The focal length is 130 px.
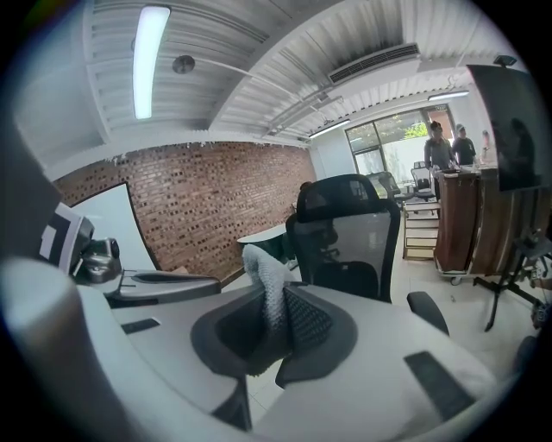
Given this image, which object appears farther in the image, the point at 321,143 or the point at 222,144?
the point at 321,143

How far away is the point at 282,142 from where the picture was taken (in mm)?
3020

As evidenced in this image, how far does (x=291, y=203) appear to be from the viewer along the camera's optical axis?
10.378 feet

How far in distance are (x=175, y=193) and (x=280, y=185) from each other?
83.31 inches

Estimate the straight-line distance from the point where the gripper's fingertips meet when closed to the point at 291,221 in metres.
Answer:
0.53

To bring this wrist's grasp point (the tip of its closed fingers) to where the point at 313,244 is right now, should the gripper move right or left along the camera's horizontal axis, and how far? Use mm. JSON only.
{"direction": "right", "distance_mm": 176}

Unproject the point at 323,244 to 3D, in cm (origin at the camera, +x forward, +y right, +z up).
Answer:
(55.1, 20.9, -10.8)

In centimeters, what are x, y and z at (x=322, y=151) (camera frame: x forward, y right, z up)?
(369.2, 143.3, 216.3)

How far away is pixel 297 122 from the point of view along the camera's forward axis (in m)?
2.38

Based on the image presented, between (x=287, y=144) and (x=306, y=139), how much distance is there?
995 millimetres

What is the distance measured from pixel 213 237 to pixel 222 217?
359 millimetres

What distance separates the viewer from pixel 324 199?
1.660 ft

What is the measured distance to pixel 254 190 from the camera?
2.43 metres

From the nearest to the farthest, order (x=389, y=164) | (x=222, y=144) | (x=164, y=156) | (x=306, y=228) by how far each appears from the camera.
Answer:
(x=306, y=228) < (x=164, y=156) < (x=222, y=144) < (x=389, y=164)

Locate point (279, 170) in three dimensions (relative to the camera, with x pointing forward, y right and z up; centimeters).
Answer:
(294.3, 5.9, 117.1)

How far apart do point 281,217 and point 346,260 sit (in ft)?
7.96

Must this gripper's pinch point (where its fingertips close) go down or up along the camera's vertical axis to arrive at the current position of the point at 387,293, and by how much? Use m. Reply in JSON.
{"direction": "down", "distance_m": 0.268}

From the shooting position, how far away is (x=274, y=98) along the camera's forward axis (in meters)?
1.72

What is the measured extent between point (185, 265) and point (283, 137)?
11.524ft

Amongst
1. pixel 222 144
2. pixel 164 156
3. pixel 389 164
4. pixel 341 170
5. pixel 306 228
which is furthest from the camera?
pixel 341 170

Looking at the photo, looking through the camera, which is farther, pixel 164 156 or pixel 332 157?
pixel 332 157

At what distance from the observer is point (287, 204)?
3.08m

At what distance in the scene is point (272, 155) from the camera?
2843 millimetres

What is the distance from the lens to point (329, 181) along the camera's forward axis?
0.48 meters

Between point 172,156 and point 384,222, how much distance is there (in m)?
2.34

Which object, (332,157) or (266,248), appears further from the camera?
(332,157)

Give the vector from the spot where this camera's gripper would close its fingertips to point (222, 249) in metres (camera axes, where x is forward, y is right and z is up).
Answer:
(1.850, -0.844, -0.418)
